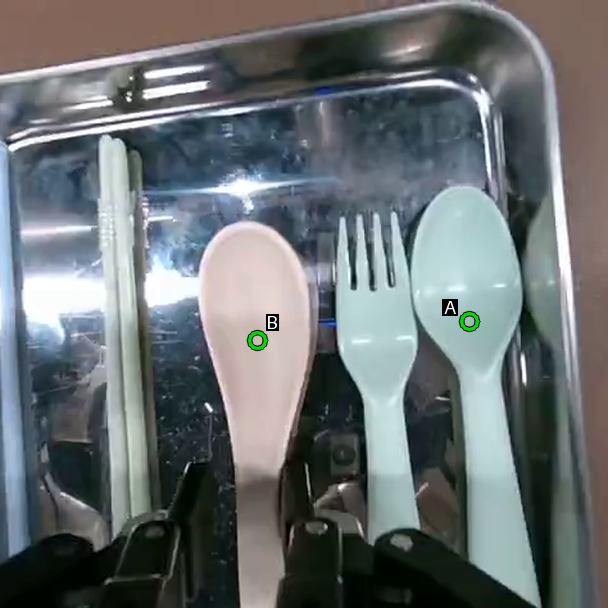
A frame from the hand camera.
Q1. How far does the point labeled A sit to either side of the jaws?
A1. Right by 6.7 centimetres.

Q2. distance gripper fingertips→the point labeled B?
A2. Around 4.6 centimetres.

